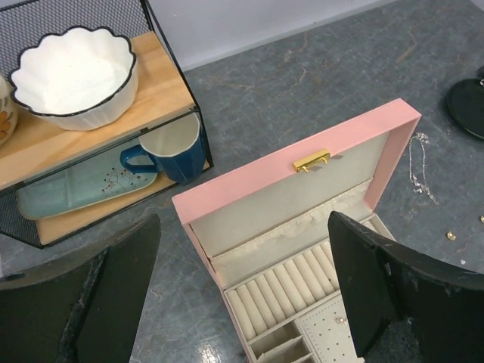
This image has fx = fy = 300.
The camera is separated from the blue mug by 387 millimetres.
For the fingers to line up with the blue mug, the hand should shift 92 millimetres to the left.
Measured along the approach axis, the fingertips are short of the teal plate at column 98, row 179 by 229 millimetres.
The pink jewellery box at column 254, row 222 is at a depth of 312 millimetres.
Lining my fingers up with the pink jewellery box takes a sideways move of 10 millimetres to the right.
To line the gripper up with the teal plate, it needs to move 238 millimetres to the left.
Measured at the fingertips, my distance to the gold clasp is 110 millimetres.
